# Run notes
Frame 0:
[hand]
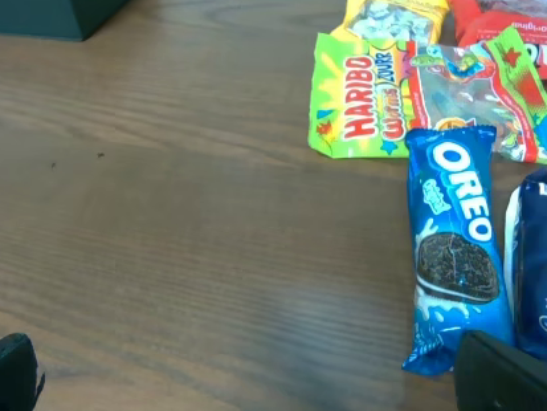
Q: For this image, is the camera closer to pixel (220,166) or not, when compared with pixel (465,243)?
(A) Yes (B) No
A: B
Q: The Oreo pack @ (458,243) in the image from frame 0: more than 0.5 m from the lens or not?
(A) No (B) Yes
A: A
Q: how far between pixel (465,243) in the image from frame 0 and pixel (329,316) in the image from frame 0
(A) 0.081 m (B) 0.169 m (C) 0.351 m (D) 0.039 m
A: A
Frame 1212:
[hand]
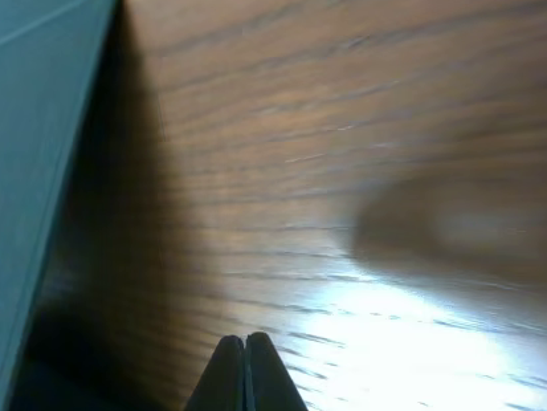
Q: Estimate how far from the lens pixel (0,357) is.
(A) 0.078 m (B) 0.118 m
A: B
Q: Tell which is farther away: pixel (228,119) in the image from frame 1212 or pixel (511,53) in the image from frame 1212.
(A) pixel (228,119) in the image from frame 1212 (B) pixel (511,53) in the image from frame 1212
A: A
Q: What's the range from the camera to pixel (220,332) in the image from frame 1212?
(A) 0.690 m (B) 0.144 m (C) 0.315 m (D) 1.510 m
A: B
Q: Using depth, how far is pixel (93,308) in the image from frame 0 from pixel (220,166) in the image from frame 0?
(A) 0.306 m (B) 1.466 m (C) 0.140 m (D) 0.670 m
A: C
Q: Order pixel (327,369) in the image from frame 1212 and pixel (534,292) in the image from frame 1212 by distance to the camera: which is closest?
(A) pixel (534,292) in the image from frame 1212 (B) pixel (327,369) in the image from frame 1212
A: A
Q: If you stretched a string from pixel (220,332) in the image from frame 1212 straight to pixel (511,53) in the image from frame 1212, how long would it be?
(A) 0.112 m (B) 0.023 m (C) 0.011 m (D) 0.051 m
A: A
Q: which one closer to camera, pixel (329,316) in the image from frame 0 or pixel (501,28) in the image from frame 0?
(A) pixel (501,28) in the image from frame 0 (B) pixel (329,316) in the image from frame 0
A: B
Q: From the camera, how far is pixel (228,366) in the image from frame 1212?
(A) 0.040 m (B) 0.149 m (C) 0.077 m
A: C
